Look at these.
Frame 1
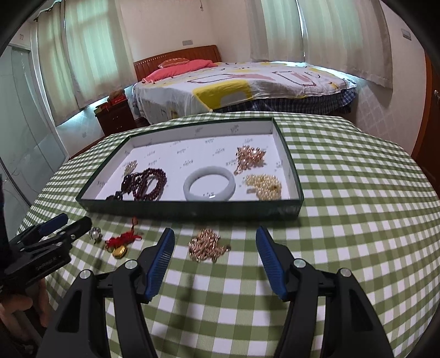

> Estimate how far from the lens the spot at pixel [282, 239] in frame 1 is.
15.7 cm
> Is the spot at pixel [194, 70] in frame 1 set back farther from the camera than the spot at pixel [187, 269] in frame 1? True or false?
True
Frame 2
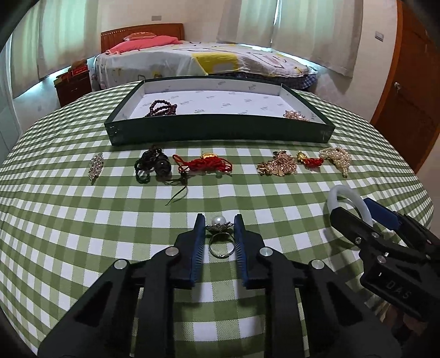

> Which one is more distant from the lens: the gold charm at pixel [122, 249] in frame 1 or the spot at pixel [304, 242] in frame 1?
The gold charm at pixel [122, 249] in frame 1
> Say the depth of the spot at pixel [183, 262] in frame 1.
15.7 cm
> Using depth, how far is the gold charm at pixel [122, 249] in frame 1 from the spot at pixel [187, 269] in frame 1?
8.6 cm
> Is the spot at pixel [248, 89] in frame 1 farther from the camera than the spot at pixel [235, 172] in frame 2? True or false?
True
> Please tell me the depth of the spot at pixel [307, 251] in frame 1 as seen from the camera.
14.0 cm
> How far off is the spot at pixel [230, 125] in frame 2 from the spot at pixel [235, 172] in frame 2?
6.2 cm
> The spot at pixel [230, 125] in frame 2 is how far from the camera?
19.6 cm
